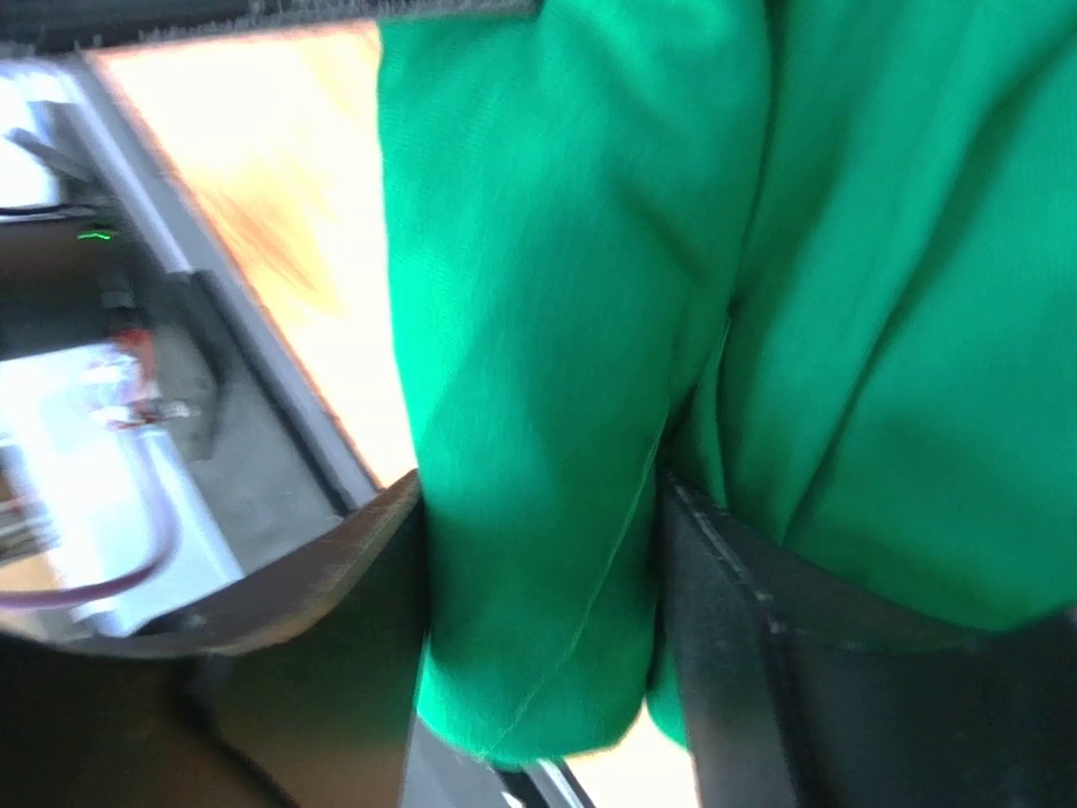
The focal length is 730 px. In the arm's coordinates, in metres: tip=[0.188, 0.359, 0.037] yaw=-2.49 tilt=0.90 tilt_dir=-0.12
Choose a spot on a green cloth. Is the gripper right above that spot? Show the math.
Green cloth: pixel (834, 254)
Spot straight below the gripper: (623, 451)
Offset right in the picture ≈ 0.046 m
Offset up in the picture ≈ 0.048 m
Picture right, in the arm's axes = (cos(yaw), sin(yaw)) = (cos(-2.49), sin(-2.49)) = (-0.795, -0.606)
Picture up, in the arm's axes = (-sin(yaw), cos(yaw)) = (0.606, -0.795)
Move = offset right × picture right + offset up × picture up = 0.046 × (-0.795, -0.606) + 0.048 × (0.606, -0.795) = (-0.007, -0.066) m
Target = tip + move = (0.188, 0.359) + (-0.007, -0.066) = (0.181, 0.293) m
Length of the move = √((-0.007)² + (-0.066)²) = 0.066 m
Lined up (within 0.02 m)? 0.066 ≥ 0.02, so no
